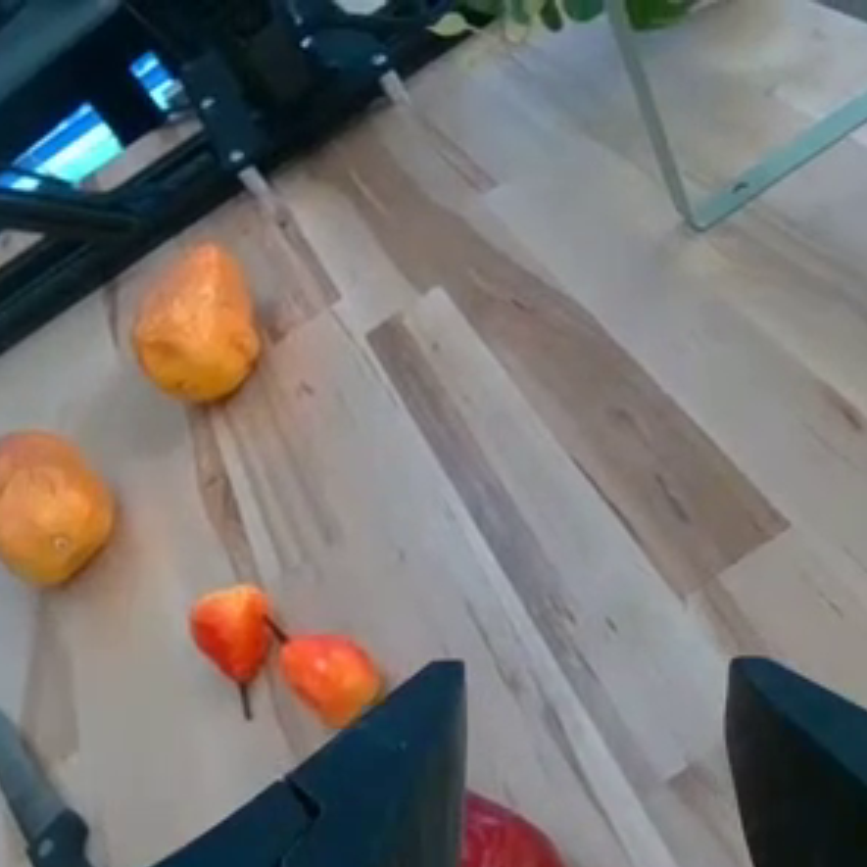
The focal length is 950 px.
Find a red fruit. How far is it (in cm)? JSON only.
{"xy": [230, 615], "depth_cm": 35.4}
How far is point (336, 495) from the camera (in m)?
0.405
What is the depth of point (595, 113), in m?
0.500
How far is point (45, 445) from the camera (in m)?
0.438
